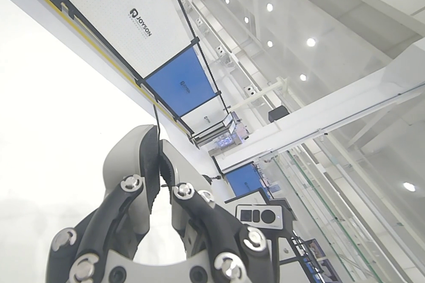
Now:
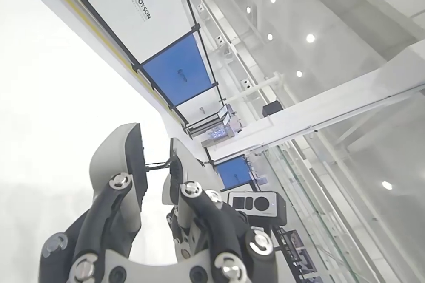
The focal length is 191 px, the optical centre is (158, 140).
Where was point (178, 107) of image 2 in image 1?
[183, 118]
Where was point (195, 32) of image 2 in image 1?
[195, 45]
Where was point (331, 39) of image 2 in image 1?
[332, 42]
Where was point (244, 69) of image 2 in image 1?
[247, 77]
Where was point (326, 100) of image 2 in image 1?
[333, 102]
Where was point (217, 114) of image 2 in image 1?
[222, 123]
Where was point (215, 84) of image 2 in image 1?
[218, 93]
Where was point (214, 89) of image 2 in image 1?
[217, 98]
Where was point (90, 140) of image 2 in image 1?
[96, 155]
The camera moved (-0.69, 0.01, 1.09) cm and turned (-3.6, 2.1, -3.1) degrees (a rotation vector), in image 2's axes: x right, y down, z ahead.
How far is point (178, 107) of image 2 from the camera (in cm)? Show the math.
Match in image 1: (183, 118)
Lens distortion: small
Corrected for the turn = (183, 118) rotated by (3.6, -2.1, 3.1) degrees = (178, 107)
Disparity in x = 178 - 178 = 0 px, too small to triangulate
Depth by eye ≈ 353.5 cm
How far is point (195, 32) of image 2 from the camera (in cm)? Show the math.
Match in image 1: (195, 45)
Lens distortion: small
Corrected for the turn = (195, 45) rotated by (3.6, -2.1, 3.1) degrees = (194, 32)
Disparity in x = 194 - 195 = -1 px, too small to triangulate
Depth by eye ≈ 236.9 cm
